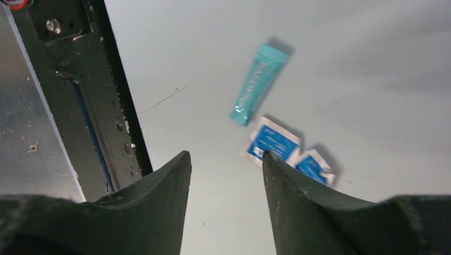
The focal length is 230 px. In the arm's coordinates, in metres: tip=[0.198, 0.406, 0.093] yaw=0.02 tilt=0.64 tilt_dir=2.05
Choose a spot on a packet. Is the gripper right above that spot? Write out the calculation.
Packet: at (271, 138)
Going straight down, the gripper lands at: (252, 121)
Error right in the picture ≈ 0.019 m
Error up in the picture ≈ -0.014 m
Picture right, in the arm's axes = (cos(yaw), sin(yaw)) = (cos(0.02), sin(0.02)) = (1.000, 0.020)
Picture up, in the arm's axes = (-sin(yaw), cos(yaw)) = (-0.020, 1.000)
Move = error right · picture right + error up · picture up = 0.019 · (1.000, 0.020) + (-0.014) · (-0.020, 1.000) = (0.019, -0.014) m
Goal = tip + move = (0.198, 0.406) + (0.019, -0.014) = (0.217, 0.392) m
Distance to move = √(0.019² + (-0.014)²) = 0.024 m
Lined up (within 0.02 m)? 0.024 ≥ 0.02, so no
